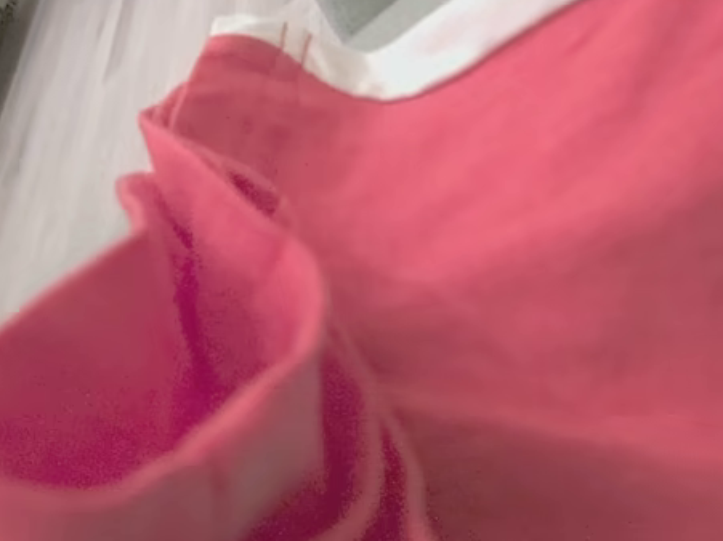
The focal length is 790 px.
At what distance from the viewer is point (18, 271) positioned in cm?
164.0

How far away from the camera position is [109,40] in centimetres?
185.3

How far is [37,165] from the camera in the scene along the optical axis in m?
1.847

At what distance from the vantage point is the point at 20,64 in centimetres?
250.3

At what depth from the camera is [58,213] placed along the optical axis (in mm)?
1598

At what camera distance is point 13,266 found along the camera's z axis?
1684 millimetres
